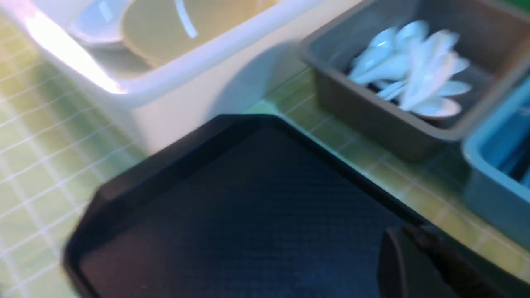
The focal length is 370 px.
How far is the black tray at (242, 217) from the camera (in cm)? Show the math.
Real size ≈ 32.8 cm
Edge pixels: (89, 206), (407, 206)
Size in the image = 407 - 89 = 318 px
Depth = focal length · real size / size in the image = 370 · 32.8 / 318 = 38.2 cm
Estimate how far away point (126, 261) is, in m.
0.368
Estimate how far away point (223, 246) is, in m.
0.379
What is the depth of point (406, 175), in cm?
44.5
